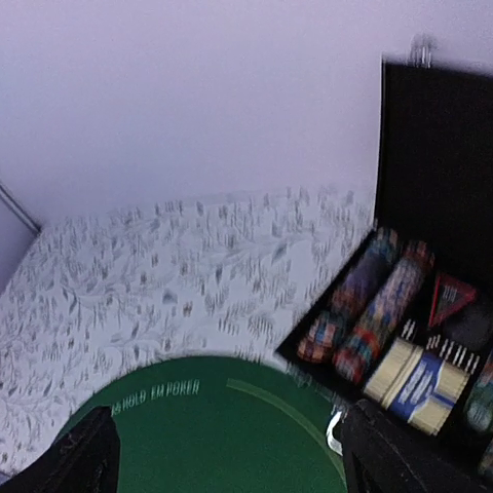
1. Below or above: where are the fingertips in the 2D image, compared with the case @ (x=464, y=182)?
Below
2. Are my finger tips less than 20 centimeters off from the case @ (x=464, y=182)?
No
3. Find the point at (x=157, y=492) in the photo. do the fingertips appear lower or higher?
Higher
